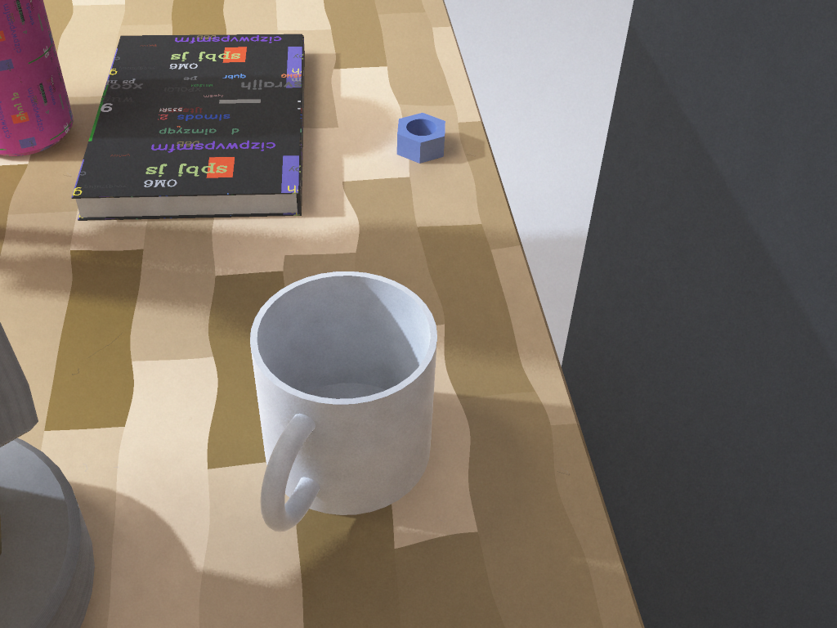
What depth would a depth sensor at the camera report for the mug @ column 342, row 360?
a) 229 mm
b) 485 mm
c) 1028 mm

b

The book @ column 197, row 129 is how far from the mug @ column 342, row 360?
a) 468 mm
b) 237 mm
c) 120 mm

b

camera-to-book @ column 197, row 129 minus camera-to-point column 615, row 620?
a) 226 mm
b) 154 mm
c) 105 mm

a

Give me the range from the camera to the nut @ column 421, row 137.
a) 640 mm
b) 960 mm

a

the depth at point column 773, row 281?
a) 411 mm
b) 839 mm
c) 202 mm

b

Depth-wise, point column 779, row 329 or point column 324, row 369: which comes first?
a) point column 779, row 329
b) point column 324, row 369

b

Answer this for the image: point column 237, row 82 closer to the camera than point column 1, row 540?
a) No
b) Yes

a

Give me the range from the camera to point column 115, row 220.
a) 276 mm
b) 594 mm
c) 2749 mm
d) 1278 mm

b

